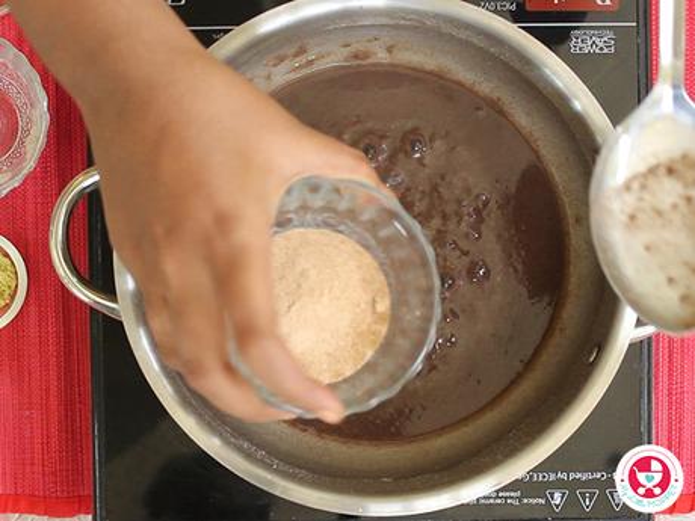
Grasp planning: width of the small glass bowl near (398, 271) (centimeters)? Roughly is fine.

Roughly 9cm

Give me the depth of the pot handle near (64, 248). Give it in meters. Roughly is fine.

Roughly 0.56m

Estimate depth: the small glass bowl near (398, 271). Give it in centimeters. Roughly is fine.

Roughly 57cm

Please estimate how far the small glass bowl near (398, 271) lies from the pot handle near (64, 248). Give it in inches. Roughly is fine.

Roughly 6in

